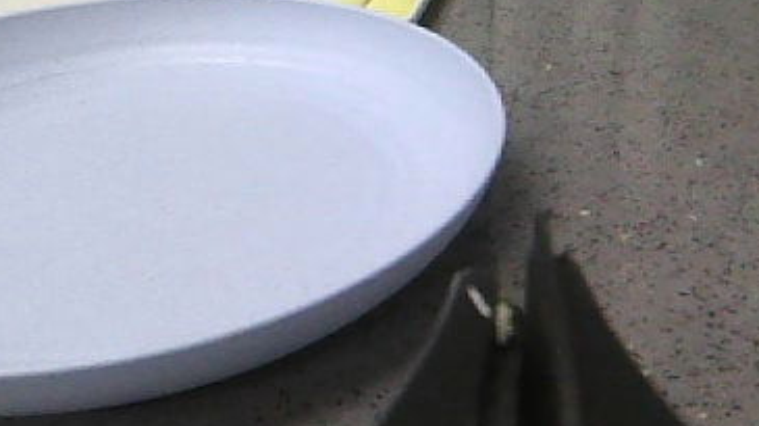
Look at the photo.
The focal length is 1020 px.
The plate located at x=113, y=202 — how far ahead of the fingertips along the approach axis? Tell me briefly.
=> That'd be 187 millimeters.
Need the left-right offset of the plate located at x=113, y=202 wrt the fingertips. Tell me briefly.
=> Estimate: 126 millimeters left.
